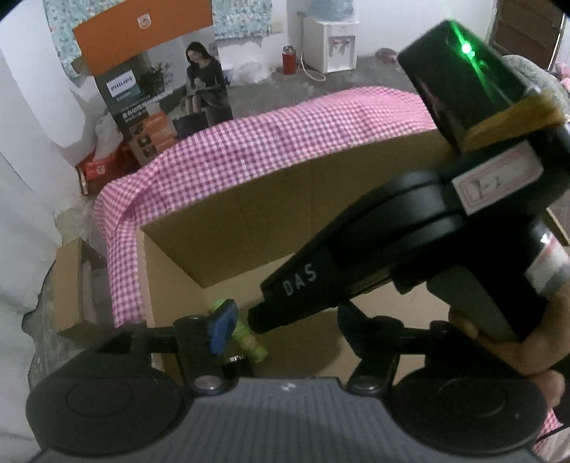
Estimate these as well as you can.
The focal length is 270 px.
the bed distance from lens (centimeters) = not in the image
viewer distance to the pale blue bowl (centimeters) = not in frame
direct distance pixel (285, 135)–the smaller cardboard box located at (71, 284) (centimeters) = 72.4
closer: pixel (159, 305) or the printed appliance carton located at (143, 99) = pixel (159, 305)
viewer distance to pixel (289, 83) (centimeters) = 133.4
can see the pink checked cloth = yes
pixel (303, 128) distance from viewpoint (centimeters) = 34.9
